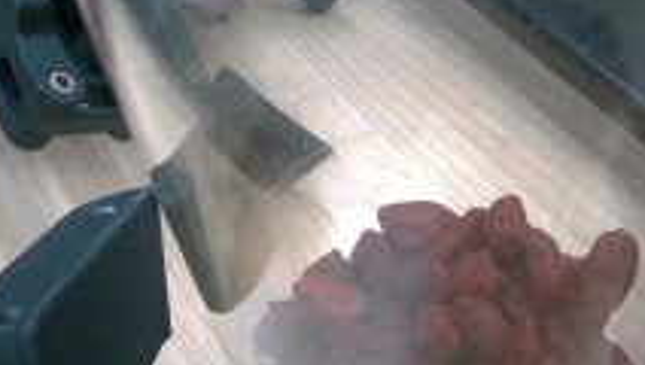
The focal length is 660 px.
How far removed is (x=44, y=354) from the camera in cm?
6.5

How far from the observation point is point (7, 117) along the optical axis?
0.14 meters

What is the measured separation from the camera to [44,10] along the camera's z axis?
0.441 feet

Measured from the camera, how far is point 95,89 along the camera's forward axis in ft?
0.46
